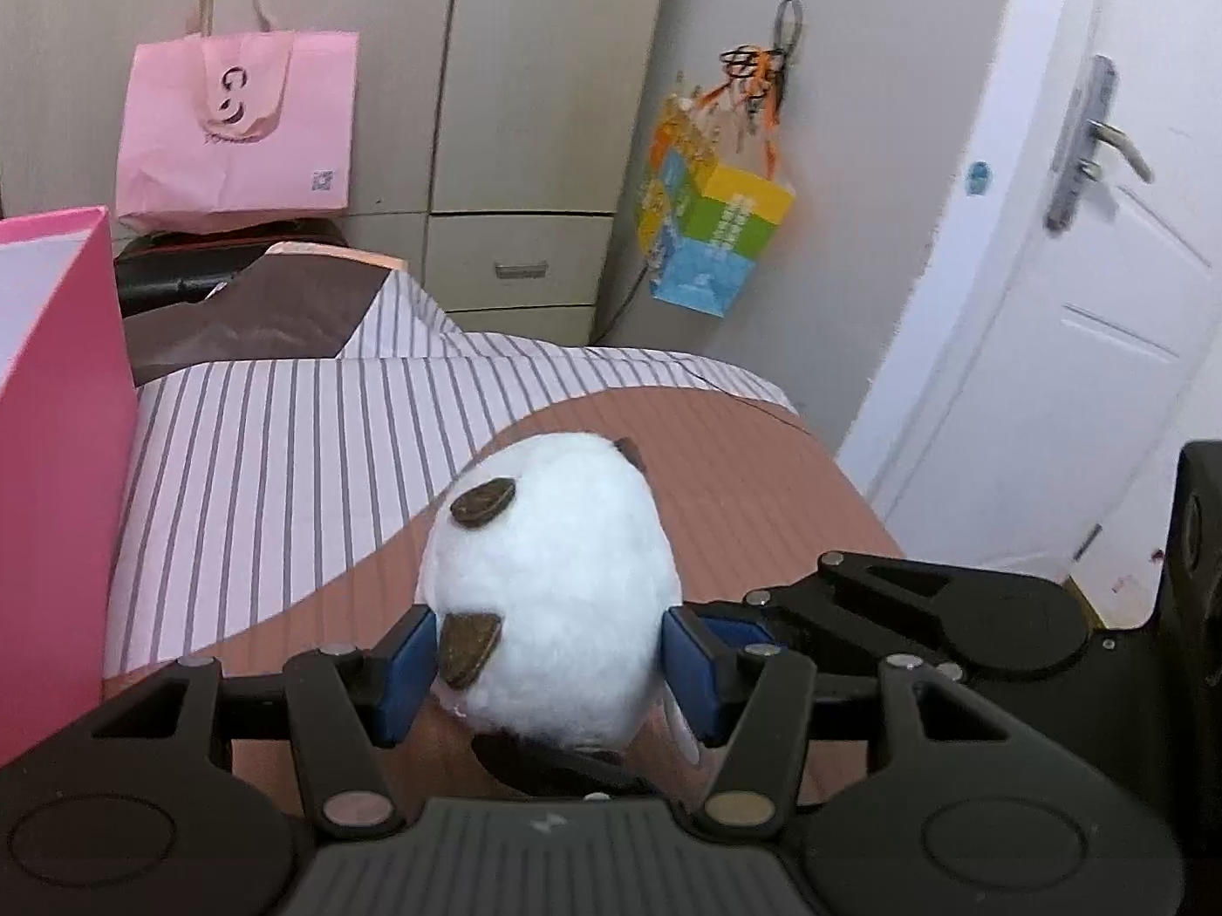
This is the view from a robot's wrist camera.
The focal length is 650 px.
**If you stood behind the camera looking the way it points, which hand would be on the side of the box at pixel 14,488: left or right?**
Left

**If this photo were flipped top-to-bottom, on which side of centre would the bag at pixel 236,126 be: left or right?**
Left

